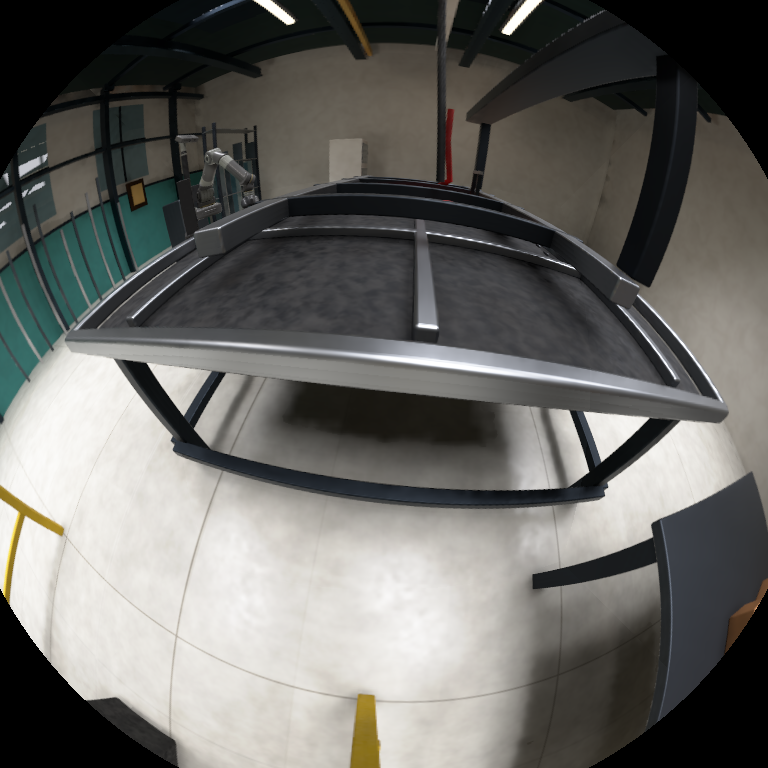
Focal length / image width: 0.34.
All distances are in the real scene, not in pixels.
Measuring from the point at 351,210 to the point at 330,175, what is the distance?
531.4cm

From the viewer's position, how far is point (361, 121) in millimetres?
4047

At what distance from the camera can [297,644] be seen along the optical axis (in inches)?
25.72

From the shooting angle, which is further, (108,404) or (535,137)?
(535,137)

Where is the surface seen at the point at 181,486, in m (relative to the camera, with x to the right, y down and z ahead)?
(-1.119, 0.566, 1.069)

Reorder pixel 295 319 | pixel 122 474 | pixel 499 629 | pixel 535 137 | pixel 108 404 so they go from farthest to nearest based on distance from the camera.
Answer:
pixel 535 137, pixel 108 404, pixel 122 474, pixel 499 629, pixel 295 319

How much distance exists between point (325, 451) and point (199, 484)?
74.8cm

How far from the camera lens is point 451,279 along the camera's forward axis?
710 millimetres

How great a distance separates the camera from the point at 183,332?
381 mm

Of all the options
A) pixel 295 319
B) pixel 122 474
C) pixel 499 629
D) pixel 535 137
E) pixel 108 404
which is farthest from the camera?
pixel 535 137

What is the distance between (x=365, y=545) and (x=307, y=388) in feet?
3.271

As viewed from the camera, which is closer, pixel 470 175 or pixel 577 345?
pixel 577 345

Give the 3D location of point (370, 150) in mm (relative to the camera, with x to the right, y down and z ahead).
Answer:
(-332, -5745, 4648)

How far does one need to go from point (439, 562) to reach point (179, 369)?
7.264ft

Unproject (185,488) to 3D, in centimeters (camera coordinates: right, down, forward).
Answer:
(-108.5, 57.1, 106.6)

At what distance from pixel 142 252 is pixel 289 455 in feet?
22.632

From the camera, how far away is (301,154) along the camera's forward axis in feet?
15.459

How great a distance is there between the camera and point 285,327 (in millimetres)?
508

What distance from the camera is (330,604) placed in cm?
80.5

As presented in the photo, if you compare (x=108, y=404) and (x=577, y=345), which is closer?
(x=577, y=345)

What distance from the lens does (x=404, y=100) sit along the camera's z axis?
3542 mm

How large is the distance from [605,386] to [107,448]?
2555 mm

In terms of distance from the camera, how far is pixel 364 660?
2.073 ft
